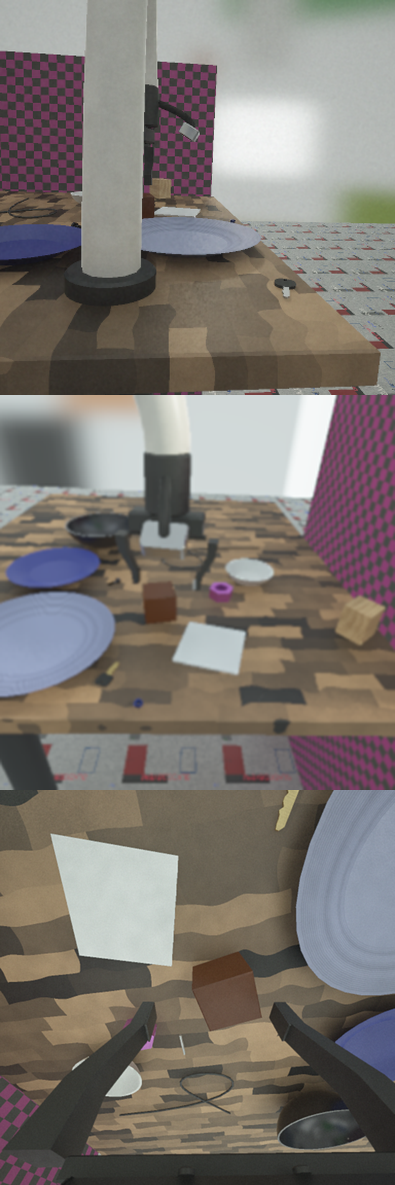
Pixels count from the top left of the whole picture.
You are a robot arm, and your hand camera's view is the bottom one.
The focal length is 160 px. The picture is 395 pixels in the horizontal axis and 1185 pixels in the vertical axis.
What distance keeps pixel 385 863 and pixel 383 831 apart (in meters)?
0.022

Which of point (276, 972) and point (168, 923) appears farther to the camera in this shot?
point (276, 972)

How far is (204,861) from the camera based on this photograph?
5.13 inches

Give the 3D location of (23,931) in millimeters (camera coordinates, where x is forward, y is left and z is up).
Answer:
(155, 165, 53)

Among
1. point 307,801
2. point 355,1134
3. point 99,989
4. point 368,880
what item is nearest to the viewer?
point 307,801

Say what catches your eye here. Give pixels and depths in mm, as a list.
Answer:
- block [225, 991]: 134 mm
- tile [119, 899]: 140 mm
- bowl [319, 1125]: 340 mm
- plate [374, 1042]: 237 mm

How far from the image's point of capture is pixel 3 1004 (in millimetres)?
198

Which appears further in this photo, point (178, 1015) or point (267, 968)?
point (178, 1015)

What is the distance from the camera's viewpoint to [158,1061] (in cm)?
25.8

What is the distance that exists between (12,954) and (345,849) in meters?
0.308

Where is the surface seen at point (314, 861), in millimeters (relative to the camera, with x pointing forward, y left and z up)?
(117, -85, 91)

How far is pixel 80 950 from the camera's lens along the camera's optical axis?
6.36 inches

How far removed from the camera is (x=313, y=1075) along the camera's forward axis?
0.283m

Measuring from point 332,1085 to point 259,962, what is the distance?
4.66 inches

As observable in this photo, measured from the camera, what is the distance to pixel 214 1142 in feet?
1.419

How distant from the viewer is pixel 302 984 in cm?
18.9

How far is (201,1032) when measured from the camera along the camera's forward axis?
226mm

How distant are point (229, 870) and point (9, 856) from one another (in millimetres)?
173
